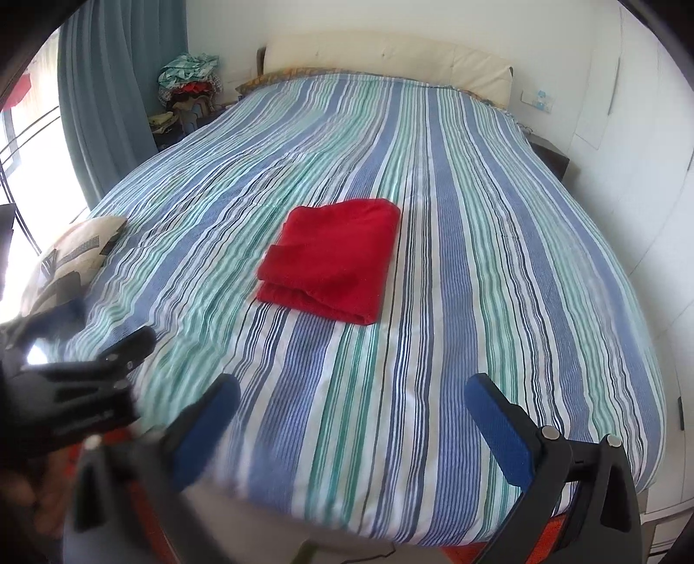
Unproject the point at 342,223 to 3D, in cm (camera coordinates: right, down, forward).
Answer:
(-1.9, -13.8, 47.7)

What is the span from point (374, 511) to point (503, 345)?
0.279m

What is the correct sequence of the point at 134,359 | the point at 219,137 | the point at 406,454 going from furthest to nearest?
the point at 219,137 → the point at 406,454 → the point at 134,359

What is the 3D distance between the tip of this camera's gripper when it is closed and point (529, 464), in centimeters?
9.1

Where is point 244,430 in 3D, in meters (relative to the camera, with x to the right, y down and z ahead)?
(-0.123, 0.148, 0.261)

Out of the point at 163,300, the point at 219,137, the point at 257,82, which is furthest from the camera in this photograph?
the point at 257,82

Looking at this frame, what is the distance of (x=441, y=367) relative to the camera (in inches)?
12.71

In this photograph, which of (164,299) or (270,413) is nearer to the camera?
(270,413)

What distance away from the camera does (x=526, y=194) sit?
613 millimetres

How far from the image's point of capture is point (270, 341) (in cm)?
34.5

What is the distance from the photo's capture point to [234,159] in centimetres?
73.7

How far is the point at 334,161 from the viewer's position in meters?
0.688

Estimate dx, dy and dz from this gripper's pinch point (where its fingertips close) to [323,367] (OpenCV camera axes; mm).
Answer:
(-37, 48, 194)

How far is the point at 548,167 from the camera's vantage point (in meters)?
1.172

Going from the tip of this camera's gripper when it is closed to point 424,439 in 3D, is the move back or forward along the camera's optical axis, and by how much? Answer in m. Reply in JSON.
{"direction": "forward", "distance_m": 0.135}

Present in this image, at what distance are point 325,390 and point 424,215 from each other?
15.50 inches

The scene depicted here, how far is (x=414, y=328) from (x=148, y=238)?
615mm

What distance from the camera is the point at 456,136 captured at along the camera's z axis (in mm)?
929

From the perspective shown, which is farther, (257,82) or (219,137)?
(257,82)

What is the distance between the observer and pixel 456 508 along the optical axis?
0.208m

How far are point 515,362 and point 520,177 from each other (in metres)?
0.702

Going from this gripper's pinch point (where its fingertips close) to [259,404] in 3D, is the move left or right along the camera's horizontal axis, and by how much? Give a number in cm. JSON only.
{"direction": "left", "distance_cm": 11.0}

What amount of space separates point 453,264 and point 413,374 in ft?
0.714

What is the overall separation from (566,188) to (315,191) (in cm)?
181.5

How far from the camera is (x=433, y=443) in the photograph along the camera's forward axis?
26.1 cm

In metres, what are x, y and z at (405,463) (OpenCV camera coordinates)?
(0.057, 0.176, 0.246)

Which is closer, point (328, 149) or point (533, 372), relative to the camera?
point (533, 372)
